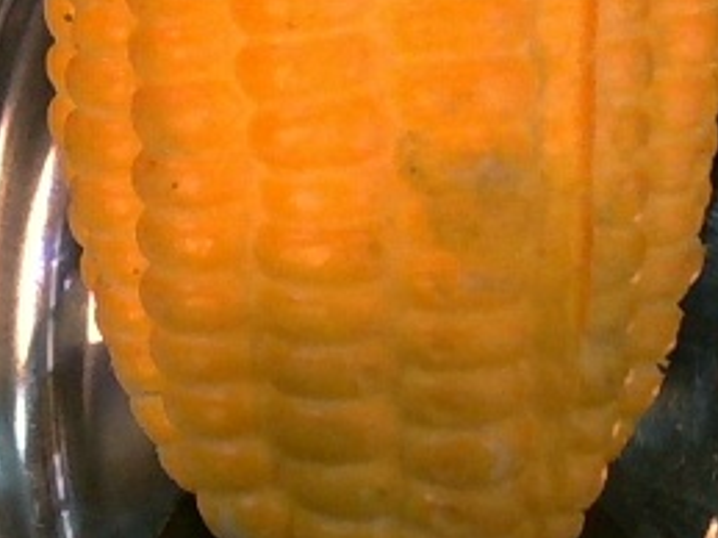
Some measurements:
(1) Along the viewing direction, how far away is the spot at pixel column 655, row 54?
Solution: 6.9 centimetres
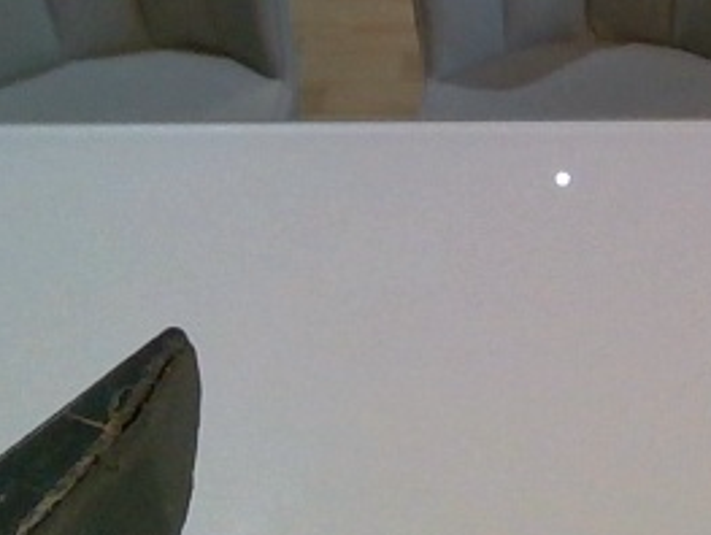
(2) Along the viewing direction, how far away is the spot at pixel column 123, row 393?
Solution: 9.4 centimetres
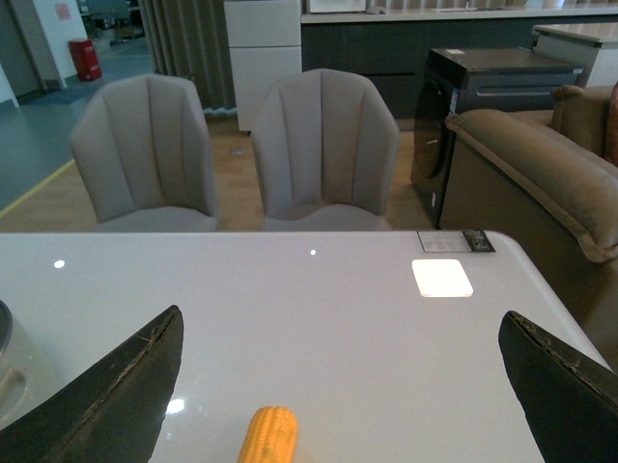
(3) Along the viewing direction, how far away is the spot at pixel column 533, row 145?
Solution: 126.8 centimetres
